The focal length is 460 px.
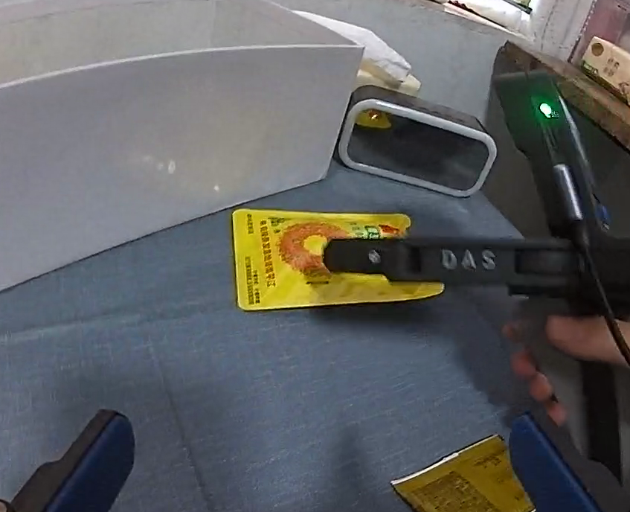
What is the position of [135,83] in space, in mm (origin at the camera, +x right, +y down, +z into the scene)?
(-90, -88, 207)

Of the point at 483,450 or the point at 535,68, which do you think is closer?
the point at 483,450

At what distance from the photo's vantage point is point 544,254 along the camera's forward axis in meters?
0.17

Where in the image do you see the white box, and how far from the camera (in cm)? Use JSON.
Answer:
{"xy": [126, 152], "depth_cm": 23.1}

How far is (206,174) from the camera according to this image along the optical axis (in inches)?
11.25

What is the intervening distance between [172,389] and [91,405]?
0.135ft

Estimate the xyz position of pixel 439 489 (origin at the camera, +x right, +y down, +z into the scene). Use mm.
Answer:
(59, 109, 189)

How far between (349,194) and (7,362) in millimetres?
279

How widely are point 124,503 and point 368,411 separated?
0.421 feet

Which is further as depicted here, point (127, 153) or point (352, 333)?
point (352, 333)

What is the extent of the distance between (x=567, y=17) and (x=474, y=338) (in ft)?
2.40

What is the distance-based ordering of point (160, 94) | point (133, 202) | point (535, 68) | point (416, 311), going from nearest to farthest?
point (160, 94) → point (133, 202) → point (416, 311) → point (535, 68)

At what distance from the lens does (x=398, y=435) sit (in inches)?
8.56

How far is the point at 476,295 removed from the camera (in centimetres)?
31.5

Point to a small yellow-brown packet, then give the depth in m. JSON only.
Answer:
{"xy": [472, 504], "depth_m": 0.177}

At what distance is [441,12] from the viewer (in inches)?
23.57

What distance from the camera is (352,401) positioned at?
0.23 meters

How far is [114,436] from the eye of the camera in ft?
0.31

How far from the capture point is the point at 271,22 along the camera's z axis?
36.5cm
